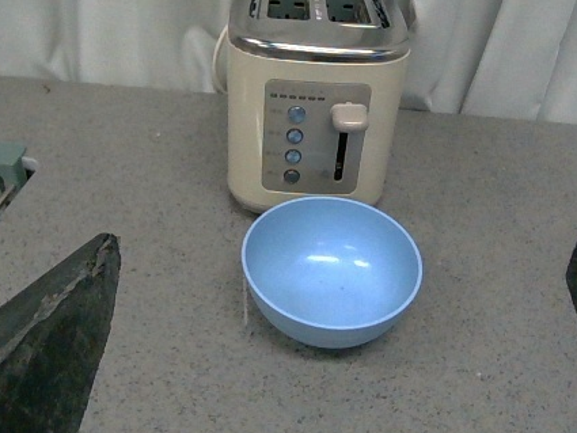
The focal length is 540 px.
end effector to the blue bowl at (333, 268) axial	27.3 centimeters
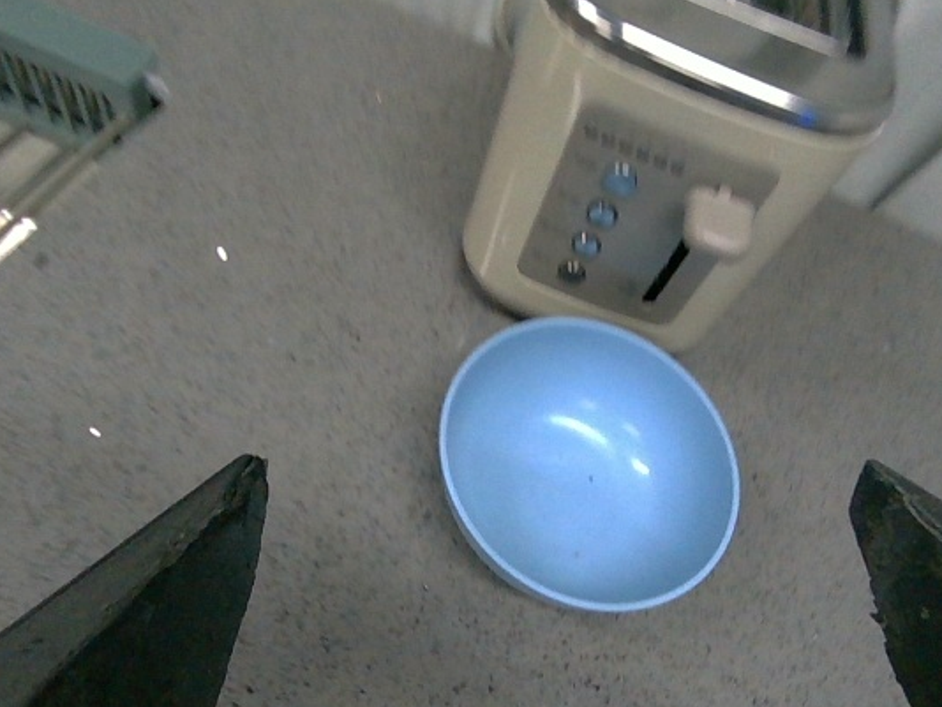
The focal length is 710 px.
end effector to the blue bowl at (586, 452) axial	20.6 centimeters
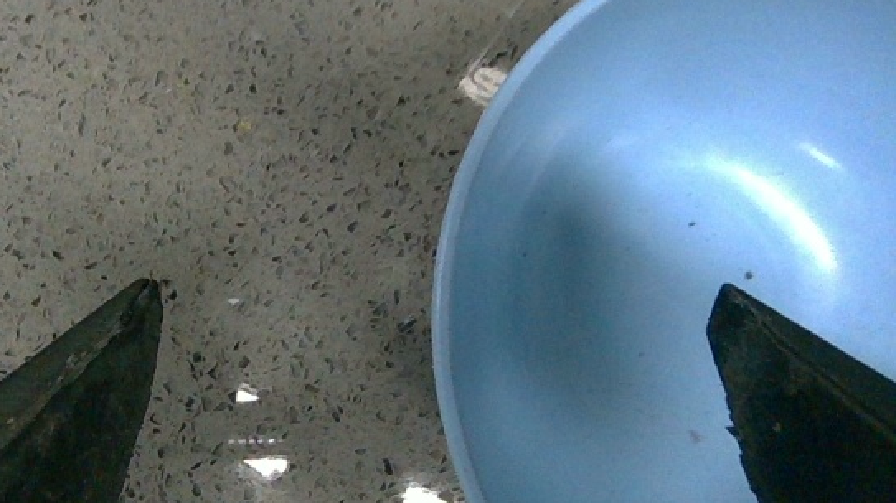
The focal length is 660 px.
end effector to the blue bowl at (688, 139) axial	6.0 centimeters
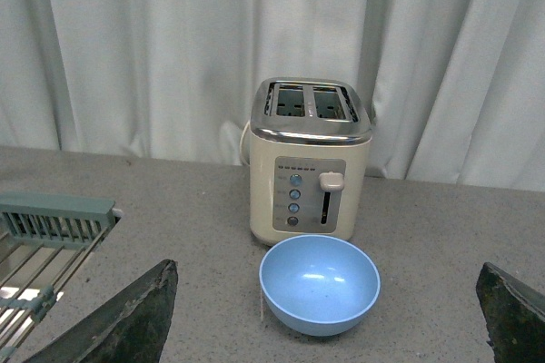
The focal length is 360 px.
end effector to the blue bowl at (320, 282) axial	27.2 centimeters
